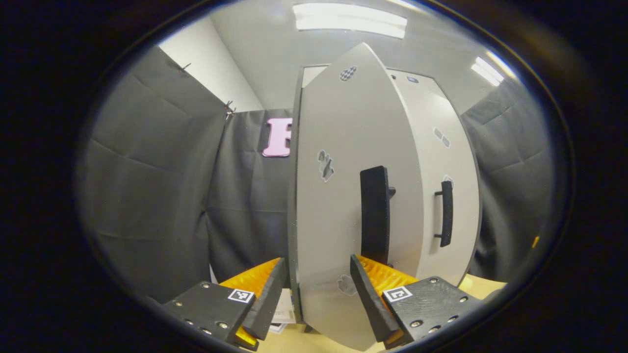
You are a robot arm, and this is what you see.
the depth at pixel (x=242, y=79)? Roughly is fine.
169 centimeters
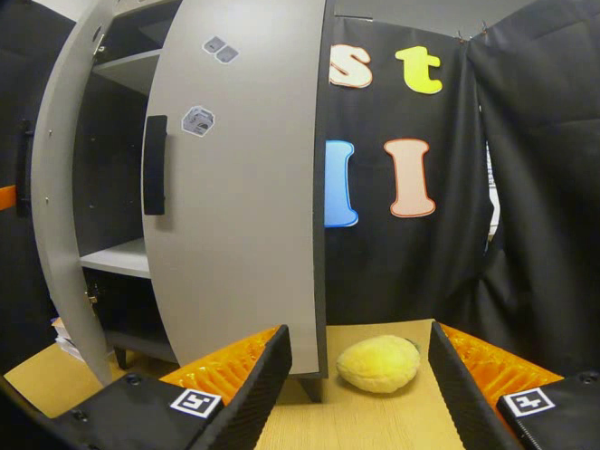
the depth at the yellow plush seen at (x=378, y=364)? Roughly is fine.
33 centimeters
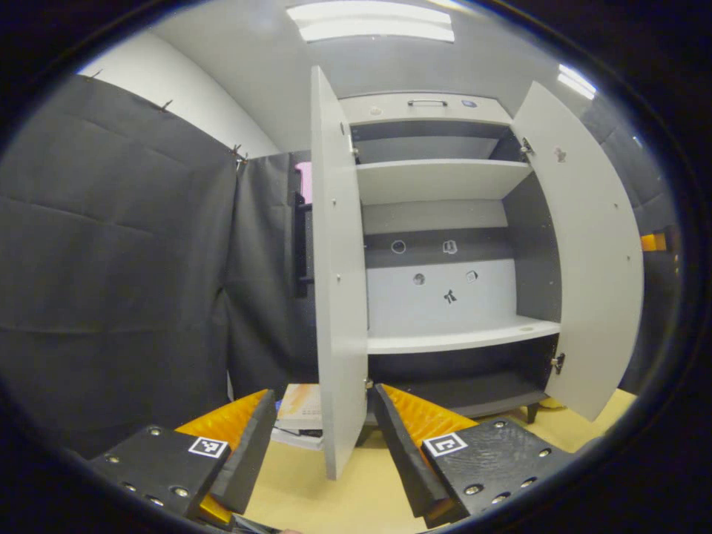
the depth at pixel (x=376, y=308)? Roughly is fine.
73 centimeters
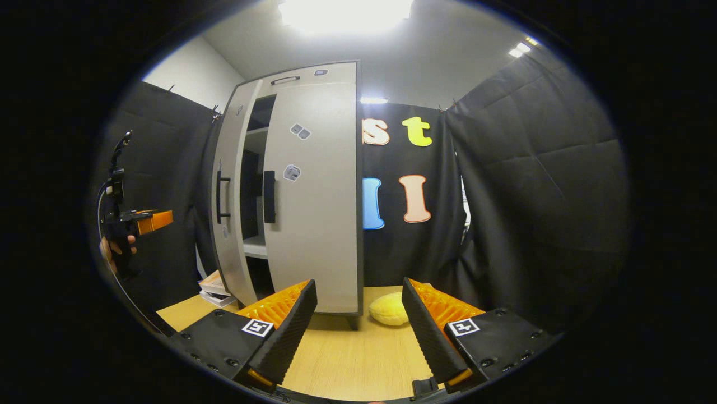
the depth at the yellow plush seen at (x=389, y=310)? Roughly is fine.
34 centimeters
